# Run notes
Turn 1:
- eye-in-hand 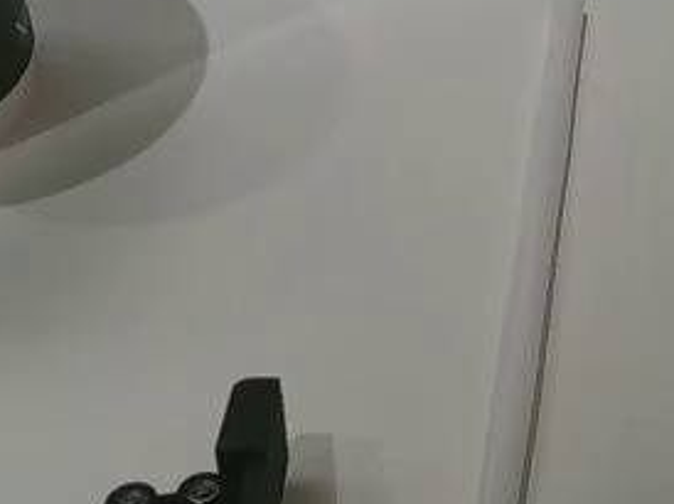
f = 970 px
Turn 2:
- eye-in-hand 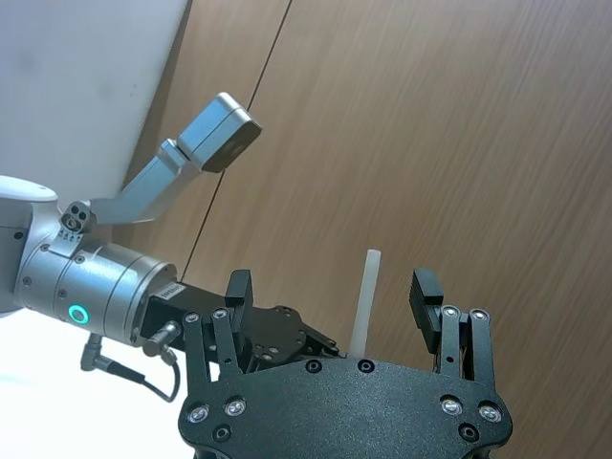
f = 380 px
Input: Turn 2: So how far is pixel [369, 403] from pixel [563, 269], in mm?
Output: 429 mm
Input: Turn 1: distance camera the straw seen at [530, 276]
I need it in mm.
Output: 205 mm
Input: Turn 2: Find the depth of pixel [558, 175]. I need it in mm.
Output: 449 mm
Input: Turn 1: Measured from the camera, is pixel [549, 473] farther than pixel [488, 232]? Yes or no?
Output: no
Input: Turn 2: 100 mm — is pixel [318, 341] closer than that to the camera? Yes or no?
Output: no
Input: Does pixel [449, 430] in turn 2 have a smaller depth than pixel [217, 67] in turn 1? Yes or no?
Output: yes
